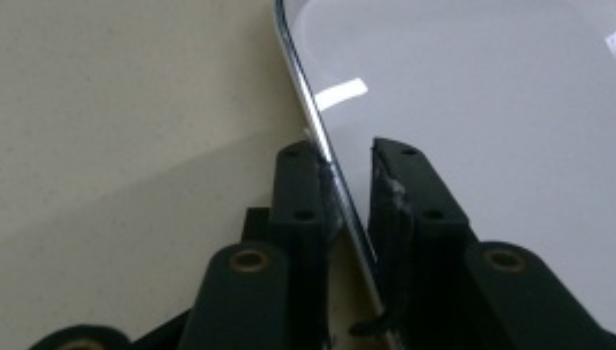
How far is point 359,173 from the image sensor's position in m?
0.116

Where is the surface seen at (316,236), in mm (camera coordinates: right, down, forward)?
(1, 9, 75)

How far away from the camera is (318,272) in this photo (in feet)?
0.246

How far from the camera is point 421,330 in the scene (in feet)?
0.250

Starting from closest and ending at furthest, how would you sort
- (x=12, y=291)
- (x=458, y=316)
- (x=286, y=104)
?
(x=458, y=316) < (x=12, y=291) < (x=286, y=104)

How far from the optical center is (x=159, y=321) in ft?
0.315

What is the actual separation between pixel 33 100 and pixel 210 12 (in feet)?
0.164

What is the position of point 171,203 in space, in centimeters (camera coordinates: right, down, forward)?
(-3.1, 0.6, 11.5)

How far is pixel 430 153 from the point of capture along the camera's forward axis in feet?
0.425

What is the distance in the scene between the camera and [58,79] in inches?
4.51

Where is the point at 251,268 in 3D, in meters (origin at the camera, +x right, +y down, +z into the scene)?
(-0.008, 0.012, 0.068)

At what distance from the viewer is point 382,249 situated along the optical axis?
87 mm

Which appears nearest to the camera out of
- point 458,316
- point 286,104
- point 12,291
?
point 458,316

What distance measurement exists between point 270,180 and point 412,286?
1.95 inches

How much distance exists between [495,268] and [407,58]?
0.086 m

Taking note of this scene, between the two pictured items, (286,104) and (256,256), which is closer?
(256,256)

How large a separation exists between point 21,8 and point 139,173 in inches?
1.96

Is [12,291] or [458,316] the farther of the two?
[12,291]

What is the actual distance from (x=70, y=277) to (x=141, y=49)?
0.057 metres

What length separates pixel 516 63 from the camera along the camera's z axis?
157mm

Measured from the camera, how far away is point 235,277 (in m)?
0.065

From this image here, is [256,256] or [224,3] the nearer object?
[256,256]

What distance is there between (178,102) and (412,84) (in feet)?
0.205
